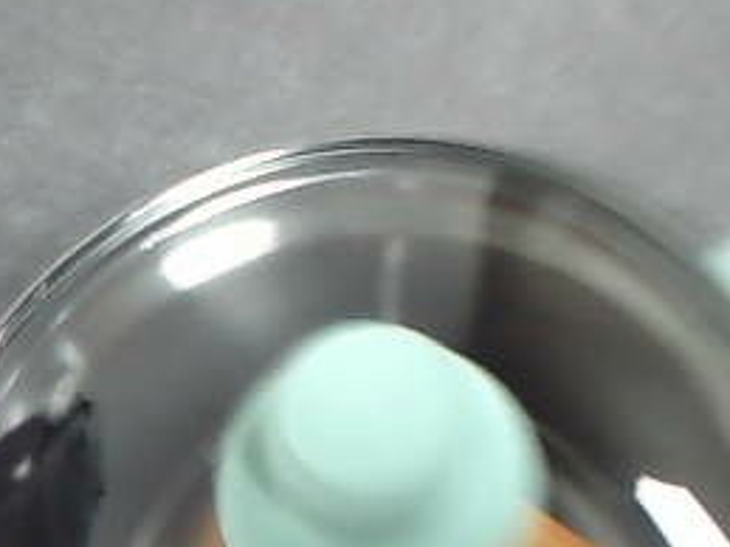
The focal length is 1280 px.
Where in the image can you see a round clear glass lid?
(384,291)

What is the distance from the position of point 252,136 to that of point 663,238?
22.2cm

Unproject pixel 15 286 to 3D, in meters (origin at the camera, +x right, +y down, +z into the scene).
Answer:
(-0.111, 0.003, 0.419)

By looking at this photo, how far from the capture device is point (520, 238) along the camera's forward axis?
0.260 metres

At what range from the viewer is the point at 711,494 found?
0.234 m

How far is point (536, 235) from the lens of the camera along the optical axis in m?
0.257

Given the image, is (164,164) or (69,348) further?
(164,164)

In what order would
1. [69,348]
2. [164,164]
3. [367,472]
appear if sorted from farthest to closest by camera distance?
1. [164,164]
2. [69,348]
3. [367,472]

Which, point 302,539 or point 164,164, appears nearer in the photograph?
point 302,539

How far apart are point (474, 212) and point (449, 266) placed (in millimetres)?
13

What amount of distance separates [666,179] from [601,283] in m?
0.187

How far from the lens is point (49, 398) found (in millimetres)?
242

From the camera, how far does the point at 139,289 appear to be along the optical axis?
0.826 feet

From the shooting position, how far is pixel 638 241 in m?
0.248

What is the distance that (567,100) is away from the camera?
448 millimetres

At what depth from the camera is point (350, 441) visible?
185 mm

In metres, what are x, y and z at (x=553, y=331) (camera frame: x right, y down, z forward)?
(0.038, 0.012, 0.259)

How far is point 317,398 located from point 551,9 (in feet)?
1.028
